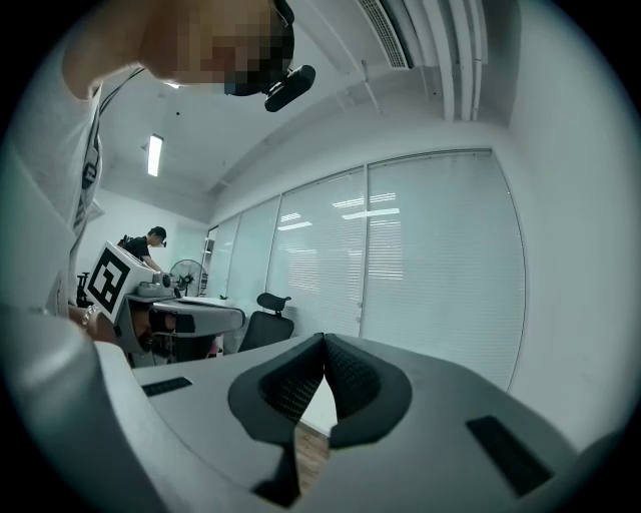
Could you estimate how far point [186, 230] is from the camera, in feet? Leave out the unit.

10.3

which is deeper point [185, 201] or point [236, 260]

point [185, 201]

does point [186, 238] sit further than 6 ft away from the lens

Yes

